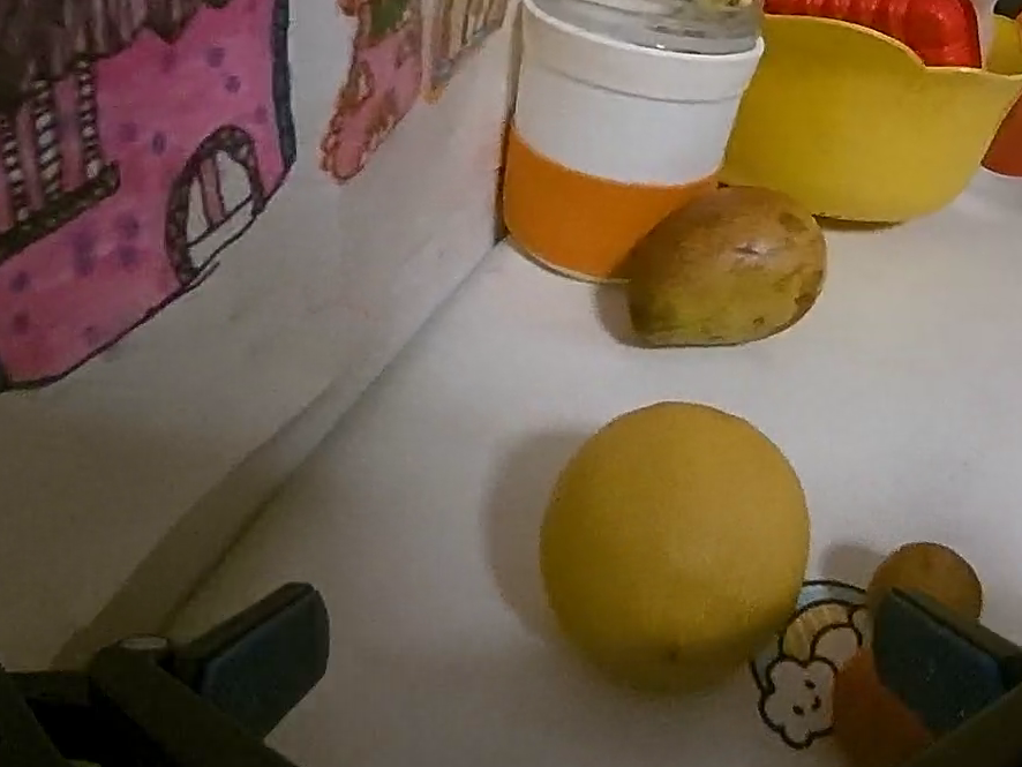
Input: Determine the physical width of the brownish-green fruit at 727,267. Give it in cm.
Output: I'd estimate 6.7 centimeters.
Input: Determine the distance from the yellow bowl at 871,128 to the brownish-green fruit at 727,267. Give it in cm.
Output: Approximately 11.0 centimeters.
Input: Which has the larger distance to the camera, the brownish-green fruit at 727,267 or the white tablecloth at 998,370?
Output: The more distant is the white tablecloth.
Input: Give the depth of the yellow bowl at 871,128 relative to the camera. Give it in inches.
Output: That's 12.5 inches.
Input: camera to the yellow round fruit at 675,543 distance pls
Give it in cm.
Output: About 15.4 centimeters.
